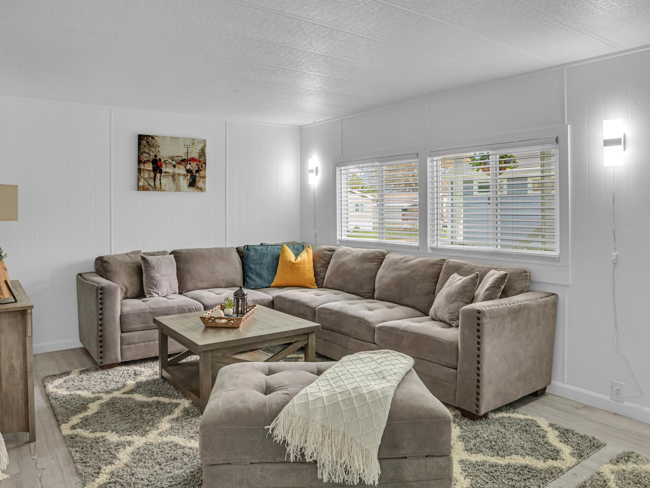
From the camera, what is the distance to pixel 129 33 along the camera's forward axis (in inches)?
111

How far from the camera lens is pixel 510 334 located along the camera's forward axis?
317cm

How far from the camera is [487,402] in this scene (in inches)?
121

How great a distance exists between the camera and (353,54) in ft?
10.6

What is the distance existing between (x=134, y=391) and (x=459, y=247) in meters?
2.82

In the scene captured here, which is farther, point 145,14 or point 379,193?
point 379,193

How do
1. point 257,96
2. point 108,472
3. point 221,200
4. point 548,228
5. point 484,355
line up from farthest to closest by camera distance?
point 221,200
point 257,96
point 548,228
point 484,355
point 108,472

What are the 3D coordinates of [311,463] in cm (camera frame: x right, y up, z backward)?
(-6, -89, -201)

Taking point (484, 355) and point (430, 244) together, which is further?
point (430, 244)

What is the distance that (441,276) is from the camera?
3991mm

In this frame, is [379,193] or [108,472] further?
[379,193]

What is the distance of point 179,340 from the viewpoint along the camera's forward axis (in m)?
3.24

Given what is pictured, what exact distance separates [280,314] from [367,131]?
2299mm

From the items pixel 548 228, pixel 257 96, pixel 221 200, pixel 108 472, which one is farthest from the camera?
pixel 221 200

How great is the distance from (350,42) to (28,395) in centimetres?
274

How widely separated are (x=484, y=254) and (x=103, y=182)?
3606mm

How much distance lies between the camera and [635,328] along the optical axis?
10.5 ft

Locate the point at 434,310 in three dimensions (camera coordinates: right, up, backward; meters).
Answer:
(0.81, -0.49, -3.72)

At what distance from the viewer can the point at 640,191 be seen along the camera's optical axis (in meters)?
3.15

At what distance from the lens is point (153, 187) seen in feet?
16.7

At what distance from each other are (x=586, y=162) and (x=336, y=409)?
2.54 meters

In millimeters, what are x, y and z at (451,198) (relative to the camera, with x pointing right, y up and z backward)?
(1105, 395, -4355)

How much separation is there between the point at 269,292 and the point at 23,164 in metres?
2.52
